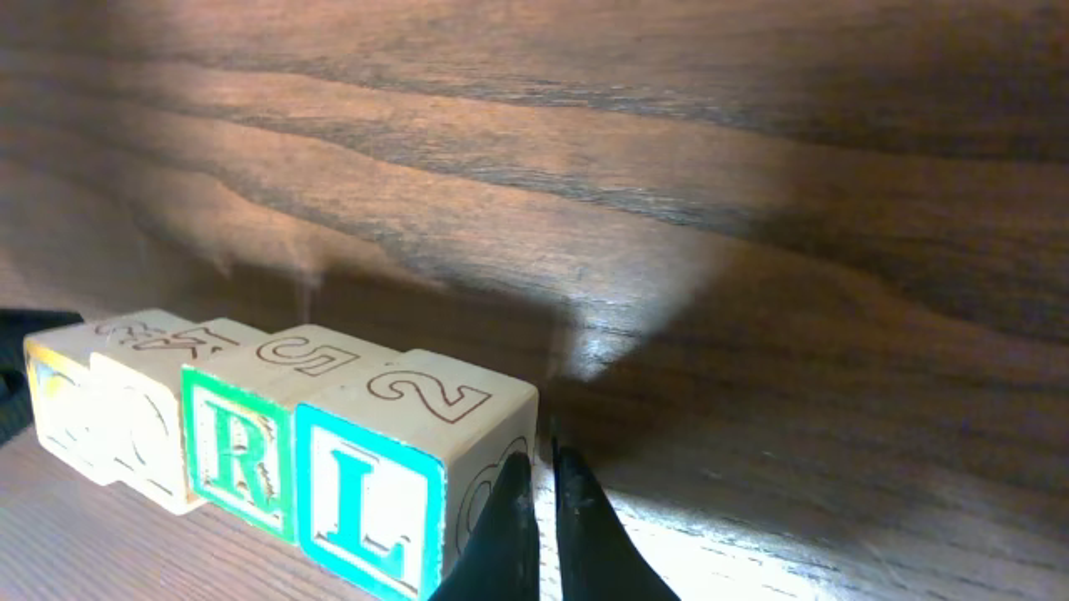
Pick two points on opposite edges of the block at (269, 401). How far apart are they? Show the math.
Physical size ≈ 3.9 cm
Endpoints: (214, 503), (311, 326)
Apparent size = √((311 - 214)² + (503 - 326)²) = 202 px
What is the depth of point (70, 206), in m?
0.163
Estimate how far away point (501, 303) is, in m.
0.101
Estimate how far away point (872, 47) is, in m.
0.068
